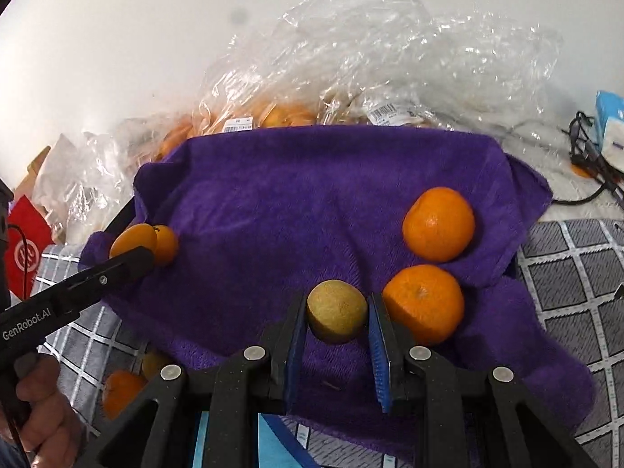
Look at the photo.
The true width of the yellowish fruit at 337,314 is 2.4 centimeters.
Of the yellowish fruit at 337,314 and the purple towel at 272,213, the one farther from the camera is the purple towel.
